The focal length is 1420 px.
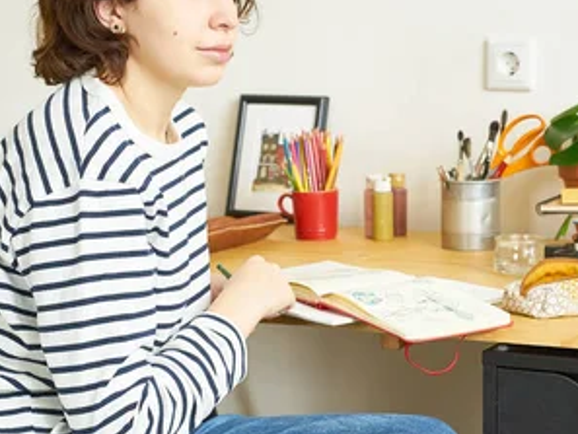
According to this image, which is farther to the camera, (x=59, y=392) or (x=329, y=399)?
(x=329, y=399)

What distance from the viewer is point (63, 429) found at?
137 centimetres

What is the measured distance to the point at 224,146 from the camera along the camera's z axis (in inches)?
95.7

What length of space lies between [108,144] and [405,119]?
979 mm

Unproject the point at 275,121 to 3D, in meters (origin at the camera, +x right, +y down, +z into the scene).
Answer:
(-0.02, -0.16, 2.34)

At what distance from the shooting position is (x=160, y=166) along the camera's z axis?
56.4 inches

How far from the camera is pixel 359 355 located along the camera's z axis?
2343mm

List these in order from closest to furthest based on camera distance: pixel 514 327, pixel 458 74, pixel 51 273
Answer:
pixel 51 273, pixel 514 327, pixel 458 74

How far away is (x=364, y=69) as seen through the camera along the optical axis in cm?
227

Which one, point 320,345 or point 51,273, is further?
point 320,345

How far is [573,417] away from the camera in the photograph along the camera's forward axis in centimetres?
151

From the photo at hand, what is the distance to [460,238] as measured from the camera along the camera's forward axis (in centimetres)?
200

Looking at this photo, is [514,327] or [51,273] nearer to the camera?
[51,273]

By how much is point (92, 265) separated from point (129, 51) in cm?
28

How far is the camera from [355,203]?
91.2 inches

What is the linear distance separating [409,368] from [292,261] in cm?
43

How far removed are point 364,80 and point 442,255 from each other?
412mm

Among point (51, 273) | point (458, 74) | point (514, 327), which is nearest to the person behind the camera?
point (51, 273)

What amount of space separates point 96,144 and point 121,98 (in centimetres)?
13

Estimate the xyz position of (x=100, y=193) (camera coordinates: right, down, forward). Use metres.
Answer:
(-0.17, -0.02, 1.30)

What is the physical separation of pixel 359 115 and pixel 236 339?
917 millimetres

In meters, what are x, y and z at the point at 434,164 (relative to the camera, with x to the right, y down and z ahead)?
(0.23, -0.08, 2.24)

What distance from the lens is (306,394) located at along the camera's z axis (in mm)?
2420
